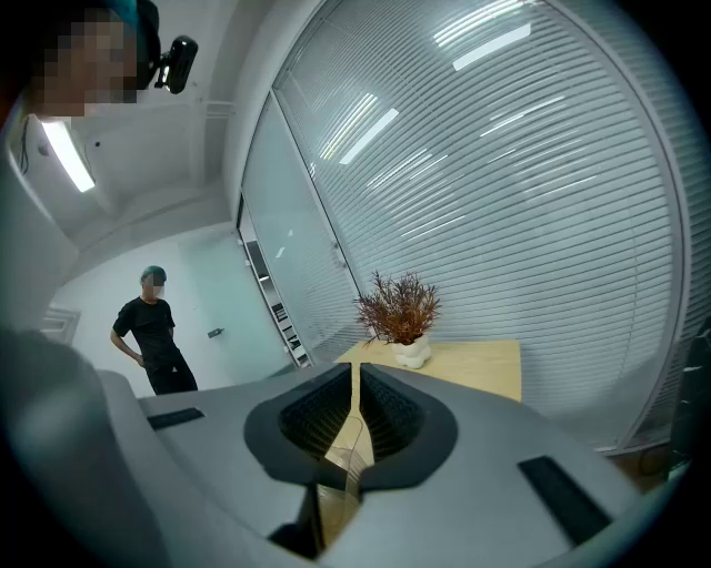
From the camera, point 461,313 is more distant than point 358,433 by 17.9 cm.
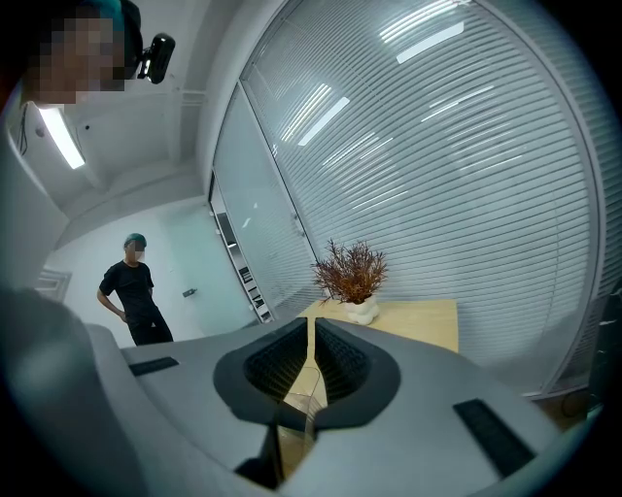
From the camera, point 179,295 is more distant than point 321,219 by 104.3 cm.
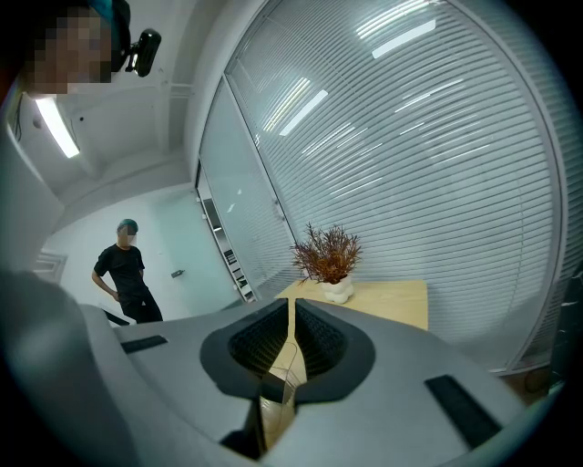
From the camera, point 258,194 is more distant than point 370,133 by 50.3 cm.
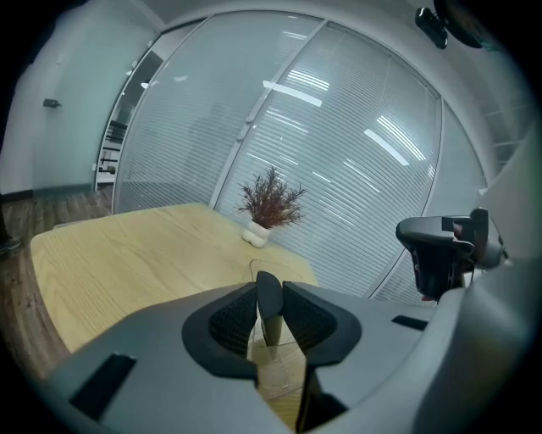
From the camera, point 177,141 is more distant than point 179,254 by 33.9 cm.
